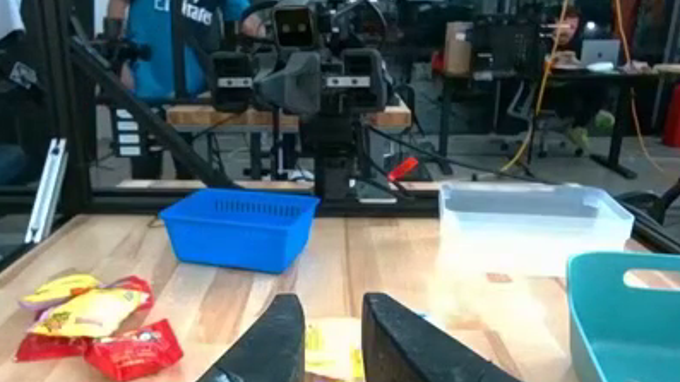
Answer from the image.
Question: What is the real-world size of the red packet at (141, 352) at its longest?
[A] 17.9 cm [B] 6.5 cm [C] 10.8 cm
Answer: [B]

